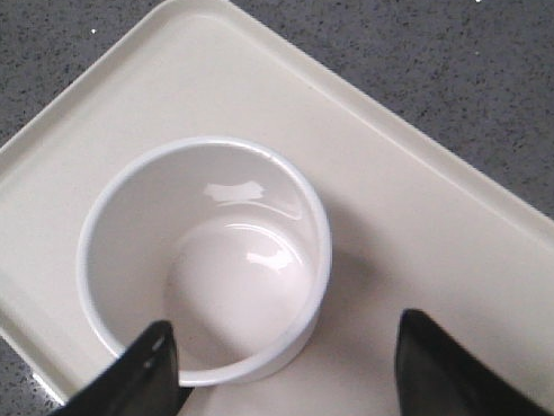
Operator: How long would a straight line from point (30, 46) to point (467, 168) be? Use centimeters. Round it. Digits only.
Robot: 27
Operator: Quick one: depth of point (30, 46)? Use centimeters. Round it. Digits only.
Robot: 35
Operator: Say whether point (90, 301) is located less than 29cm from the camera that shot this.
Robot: Yep
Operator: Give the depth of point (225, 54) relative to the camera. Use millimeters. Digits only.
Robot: 335
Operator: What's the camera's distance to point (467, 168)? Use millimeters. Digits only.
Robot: 286
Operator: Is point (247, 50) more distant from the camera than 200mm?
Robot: Yep
